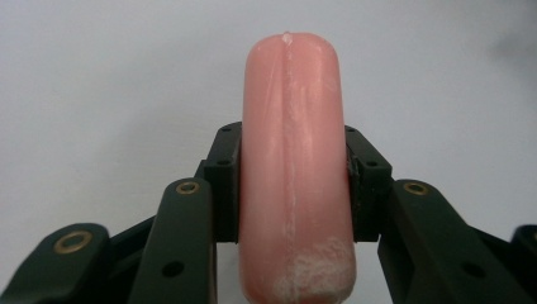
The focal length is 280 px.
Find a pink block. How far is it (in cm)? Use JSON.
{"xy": [295, 233], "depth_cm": 7.2}
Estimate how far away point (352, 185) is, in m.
0.082
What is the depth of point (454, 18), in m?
0.219
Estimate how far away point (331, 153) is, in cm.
8.1
